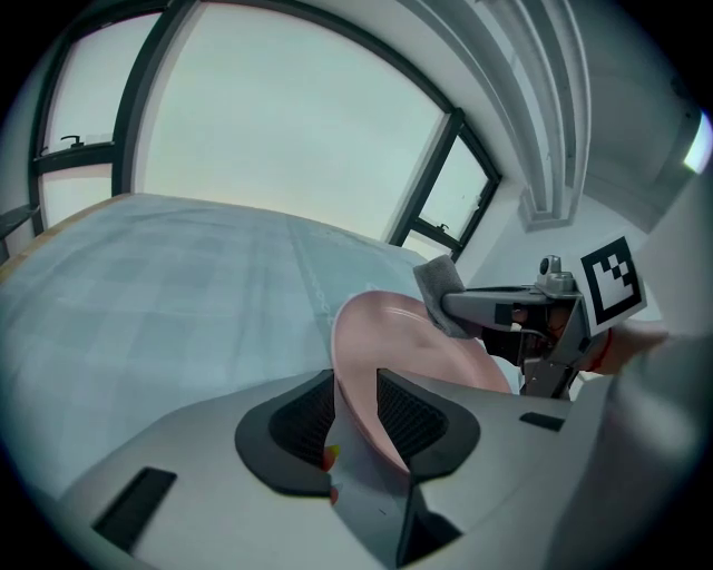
The photo places the plate at pixel (403,347) at a depth of 20.5 cm.
From where the picture was taken, the spot at (353,213) is about 102.7 cm away.
The distance between the lens and the cloth at pixel (436,284) is 18.5 cm.
From the lens, the spot at (349,265) is about 38.0 cm away.
Straight-line distance, the plate at pixel (403,347) to the cloth at pixel (436,284): 9.0 cm.
Between the spot at (502,276) and the spot at (252,154), the greater distance from the camera belongs to the spot at (502,276).
